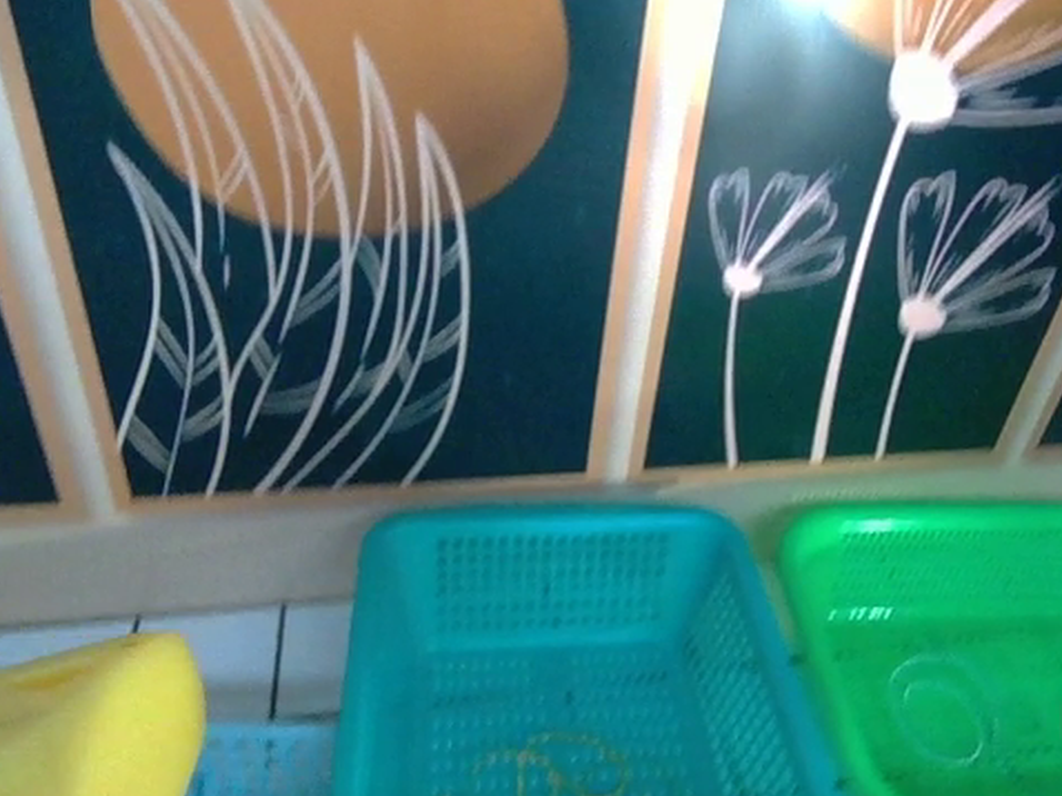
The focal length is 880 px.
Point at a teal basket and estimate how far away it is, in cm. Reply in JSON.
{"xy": [576, 708], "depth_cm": 61.0}
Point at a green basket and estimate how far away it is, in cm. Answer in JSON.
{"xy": [947, 619], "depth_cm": 71.0}
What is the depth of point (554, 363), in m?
0.589
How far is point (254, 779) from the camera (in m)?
0.512
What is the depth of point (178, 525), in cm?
59.6
